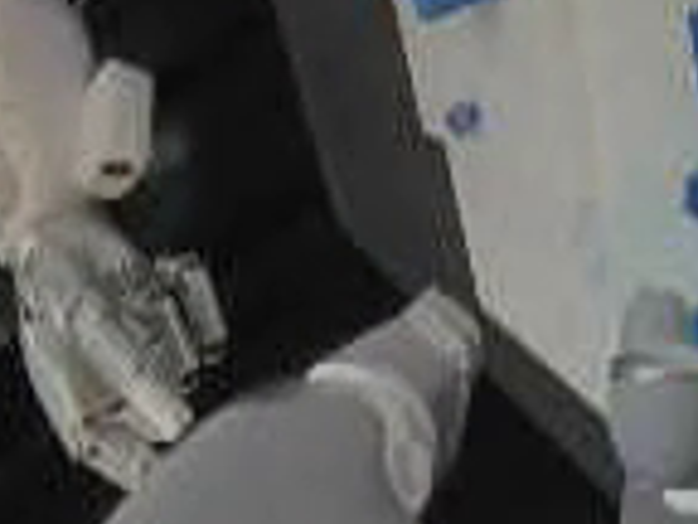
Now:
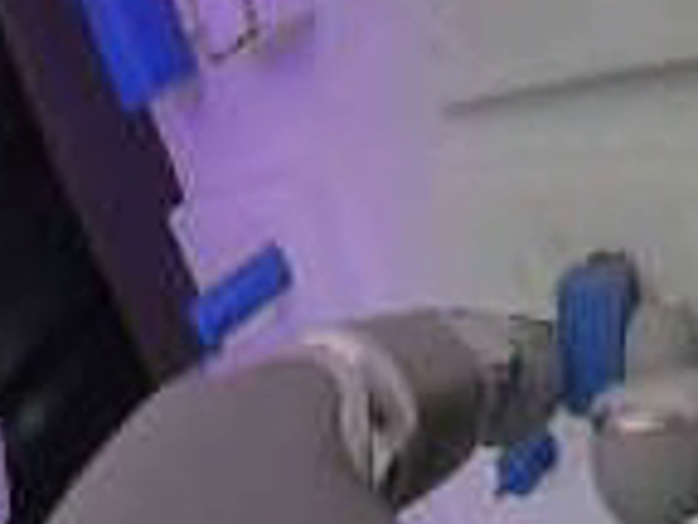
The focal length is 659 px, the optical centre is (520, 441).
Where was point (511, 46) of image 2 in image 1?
out of view
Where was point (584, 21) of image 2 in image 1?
out of view
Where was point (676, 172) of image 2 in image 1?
out of view
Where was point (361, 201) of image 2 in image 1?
out of view
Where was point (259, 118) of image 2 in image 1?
out of view
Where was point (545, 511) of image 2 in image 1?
out of view
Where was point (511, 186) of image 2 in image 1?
out of view
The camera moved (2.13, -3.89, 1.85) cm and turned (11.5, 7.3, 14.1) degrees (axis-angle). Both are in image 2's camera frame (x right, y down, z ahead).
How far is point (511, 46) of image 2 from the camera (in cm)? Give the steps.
In image 1: out of view, so can't triangulate
Depth ~ 12.6 cm
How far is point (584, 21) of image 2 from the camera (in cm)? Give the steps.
In image 1: out of view, so can't triangulate
Depth ~ 11.2 cm
